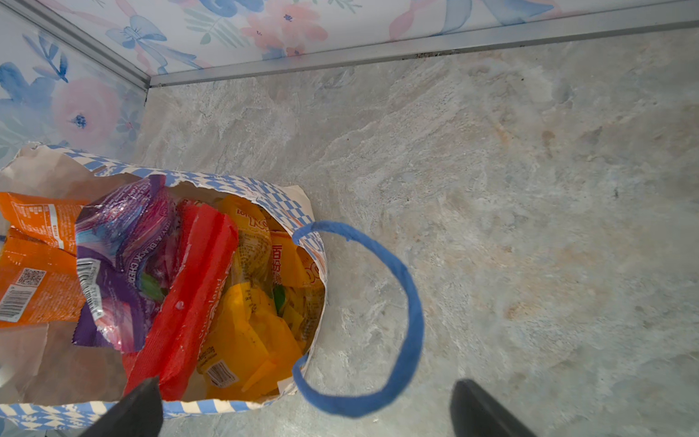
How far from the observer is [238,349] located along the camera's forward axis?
239mm

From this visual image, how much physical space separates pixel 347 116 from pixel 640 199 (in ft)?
1.089

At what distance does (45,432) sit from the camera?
575 mm

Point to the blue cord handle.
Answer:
(416, 319)

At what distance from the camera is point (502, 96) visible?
390mm

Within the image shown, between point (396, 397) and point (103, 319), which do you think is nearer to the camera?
point (103, 319)

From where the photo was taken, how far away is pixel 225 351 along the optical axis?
0.243 metres

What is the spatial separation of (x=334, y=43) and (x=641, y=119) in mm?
385

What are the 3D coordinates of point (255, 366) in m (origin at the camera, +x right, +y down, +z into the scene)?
(-0.076, 0.111, 0.236)

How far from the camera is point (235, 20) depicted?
476 mm

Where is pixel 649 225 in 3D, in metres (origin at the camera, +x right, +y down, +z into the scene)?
(0.277, 0.006, 0.325)

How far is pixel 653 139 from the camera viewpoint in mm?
337

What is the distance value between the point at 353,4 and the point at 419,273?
342 mm

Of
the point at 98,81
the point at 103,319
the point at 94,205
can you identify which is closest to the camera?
the point at 103,319

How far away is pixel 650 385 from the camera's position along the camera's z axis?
0.999 ft

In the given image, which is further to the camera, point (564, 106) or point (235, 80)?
point (235, 80)

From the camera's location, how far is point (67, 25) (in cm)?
53.0

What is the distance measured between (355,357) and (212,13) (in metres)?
0.526
